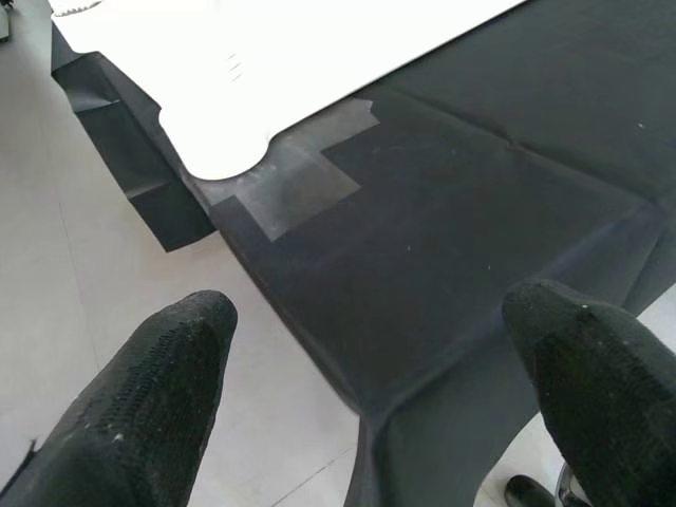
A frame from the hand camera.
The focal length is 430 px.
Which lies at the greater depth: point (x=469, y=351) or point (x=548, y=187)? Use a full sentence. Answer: From the camera's viewpoint, the farther of point (x=469, y=351) and point (x=548, y=187) is point (x=548, y=187).
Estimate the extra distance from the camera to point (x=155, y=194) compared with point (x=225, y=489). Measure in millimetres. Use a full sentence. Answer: The distance from the camera to point (x=155, y=194) exceeds that to point (x=225, y=489) by 152 millimeters.
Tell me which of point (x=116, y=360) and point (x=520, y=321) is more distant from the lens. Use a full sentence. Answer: Comparing point (x=116, y=360) with point (x=520, y=321), the object at greater depth is point (x=520, y=321).
